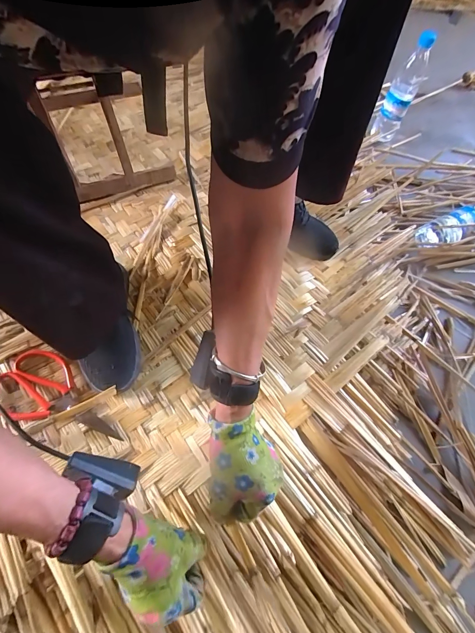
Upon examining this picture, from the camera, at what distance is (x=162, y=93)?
406 mm

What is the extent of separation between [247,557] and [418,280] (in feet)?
1.804

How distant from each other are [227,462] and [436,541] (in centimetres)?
32.7

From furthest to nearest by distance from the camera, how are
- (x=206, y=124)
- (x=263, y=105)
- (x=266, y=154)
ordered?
(x=206, y=124) > (x=266, y=154) > (x=263, y=105)

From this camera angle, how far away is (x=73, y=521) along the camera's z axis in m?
0.236

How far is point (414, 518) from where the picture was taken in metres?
0.412

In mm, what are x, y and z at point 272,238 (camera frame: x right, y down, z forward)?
(30, -67, 261)

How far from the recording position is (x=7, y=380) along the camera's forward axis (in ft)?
1.456

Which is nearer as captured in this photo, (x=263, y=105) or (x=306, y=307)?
(x=263, y=105)

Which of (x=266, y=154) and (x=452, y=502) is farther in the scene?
(x=452, y=502)

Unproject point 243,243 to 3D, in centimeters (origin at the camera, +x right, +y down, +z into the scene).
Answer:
(0.5, -6.4, 26.9)

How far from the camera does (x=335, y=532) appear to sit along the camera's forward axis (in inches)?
14.32

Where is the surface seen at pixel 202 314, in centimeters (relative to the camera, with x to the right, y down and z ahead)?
(-5.9, -0.4, 50.6)

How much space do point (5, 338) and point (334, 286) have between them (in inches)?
21.59

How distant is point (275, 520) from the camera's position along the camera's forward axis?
35.7cm

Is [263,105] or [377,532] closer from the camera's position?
[263,105]

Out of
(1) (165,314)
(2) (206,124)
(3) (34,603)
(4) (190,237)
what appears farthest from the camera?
(2) (206,124)

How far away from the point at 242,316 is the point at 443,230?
0.550 metres

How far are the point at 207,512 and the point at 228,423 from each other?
0.145 meters

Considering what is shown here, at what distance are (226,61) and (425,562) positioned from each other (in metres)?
0.537

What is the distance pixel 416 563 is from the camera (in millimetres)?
371

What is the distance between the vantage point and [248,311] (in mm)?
288

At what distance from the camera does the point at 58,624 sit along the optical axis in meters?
0.329
